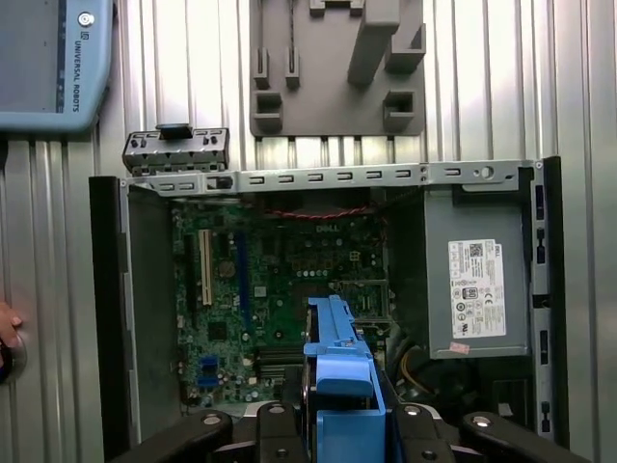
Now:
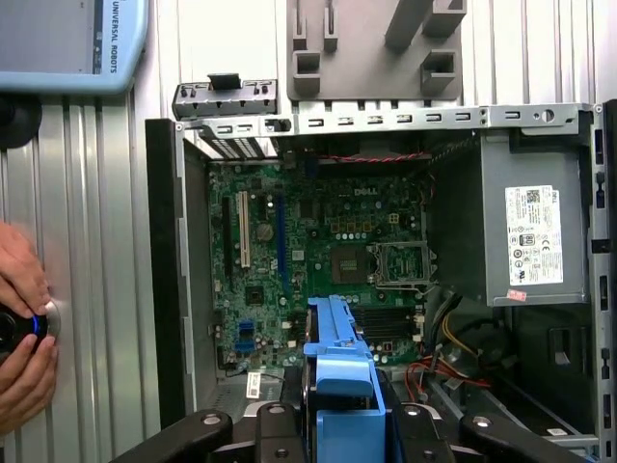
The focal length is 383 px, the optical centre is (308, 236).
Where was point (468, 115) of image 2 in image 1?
[408, 172]
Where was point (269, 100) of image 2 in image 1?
[217, 151]
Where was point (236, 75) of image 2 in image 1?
[186, 126]
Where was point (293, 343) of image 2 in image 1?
[254, 380]
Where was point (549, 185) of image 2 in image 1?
[492, 239]
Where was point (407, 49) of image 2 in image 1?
[370, 85]
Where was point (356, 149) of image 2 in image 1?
[299, 203]
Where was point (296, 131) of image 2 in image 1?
[237, 189]
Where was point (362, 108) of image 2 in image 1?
[325, 144]
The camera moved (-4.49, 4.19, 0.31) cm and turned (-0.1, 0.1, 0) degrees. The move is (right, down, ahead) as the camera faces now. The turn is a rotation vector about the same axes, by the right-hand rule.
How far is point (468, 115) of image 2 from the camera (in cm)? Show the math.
Same point in image 1: (408, 172)
Lens distortion: small
With the camera's turn undone = (408, 172) rotated by (0.1, -0.1, 0) degrees = (407, 171)
Disparity in x = 407 - 468 = -61 px
Pixels from centre = 407 - 308 = 99 px
Depth = (focal length × move right - pixels from centre × move ahead) / disparity = (383 × (-4.49) - 99 × 0.31) / (-61) = (-1719.67 - 30.69) / (-61) = -1750.36 / (-61) = 28.7 cm
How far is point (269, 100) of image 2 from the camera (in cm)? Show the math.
Same point in image 1: (217, 151)
Lens distortion: small
With the camera's turn undone = (217, 151) rotated by (0.1, -0.1, 0) degrees = (216, 150)
Disparity in x = 216 - 269 = -53 px
Pixels from centre = 216 - 308 = -92 px
Depth = (focal length × move right - pixels from centre × move ahead) / disparity = (383 × (-4.49) - (-92) × 0.31) / (-53) = (-1719.67 - (-28.52)) / (-53) = -1691.15 / (-53) = 31.9 cm
